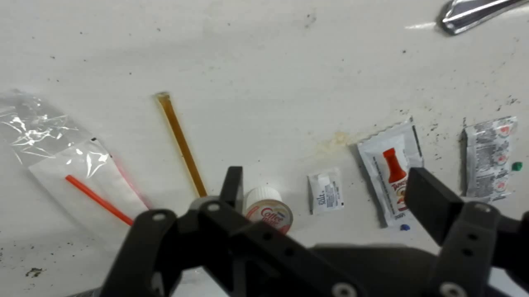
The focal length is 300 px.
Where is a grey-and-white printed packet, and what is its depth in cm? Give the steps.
Location: (489, 158)
Edge pixels: (466, 158), (508, 159)
Span in pixels = √((508 − 466)² + (159 − 158)²) = 42 px
Physical span ≈ 3.4 cm
Depth = focal length × physical span / span in pixels = 300 × 3.4 / 42 = 24.3 cm
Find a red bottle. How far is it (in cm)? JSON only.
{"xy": [395, 169], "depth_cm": 22.8}
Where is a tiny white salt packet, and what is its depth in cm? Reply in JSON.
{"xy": [326, 191], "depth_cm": 23.4}
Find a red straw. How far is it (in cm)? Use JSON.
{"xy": [99, 200], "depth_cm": 20.9}
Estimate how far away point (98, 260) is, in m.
0.247
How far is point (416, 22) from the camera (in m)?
0.193
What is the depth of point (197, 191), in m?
0.229
